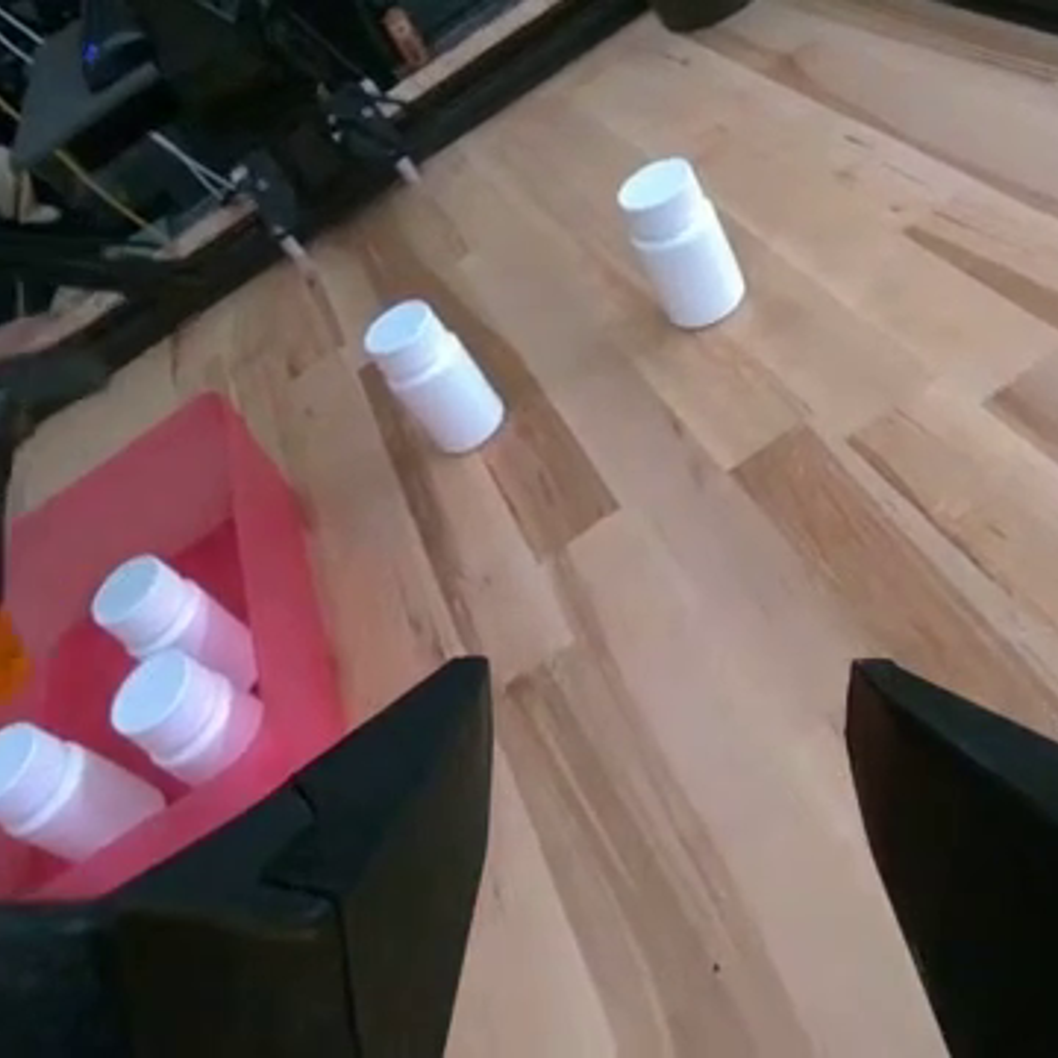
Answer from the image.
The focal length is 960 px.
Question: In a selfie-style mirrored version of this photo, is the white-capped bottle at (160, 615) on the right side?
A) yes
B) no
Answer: A) yes

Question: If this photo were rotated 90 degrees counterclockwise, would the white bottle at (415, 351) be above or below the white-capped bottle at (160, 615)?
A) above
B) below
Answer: A) above

